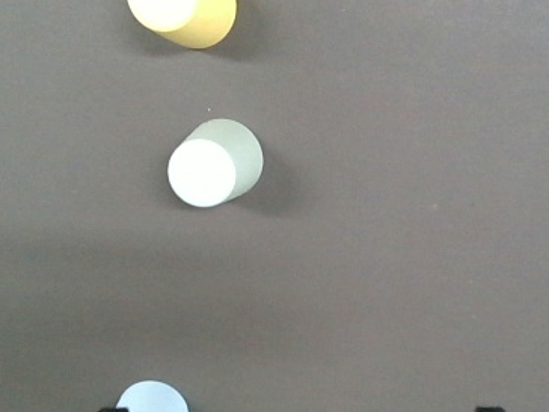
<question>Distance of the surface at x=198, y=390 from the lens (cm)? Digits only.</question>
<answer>62.3</answer>
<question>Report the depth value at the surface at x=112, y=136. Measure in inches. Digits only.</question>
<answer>22.6</answer>
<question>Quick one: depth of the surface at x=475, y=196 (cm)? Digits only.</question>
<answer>55.0</answer>
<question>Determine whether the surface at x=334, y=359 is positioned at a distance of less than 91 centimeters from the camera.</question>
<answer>Yes</answer>
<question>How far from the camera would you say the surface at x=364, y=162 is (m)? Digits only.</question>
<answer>0.554</answer>
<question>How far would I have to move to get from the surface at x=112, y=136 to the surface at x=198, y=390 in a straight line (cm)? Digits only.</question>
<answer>27.5</answer>
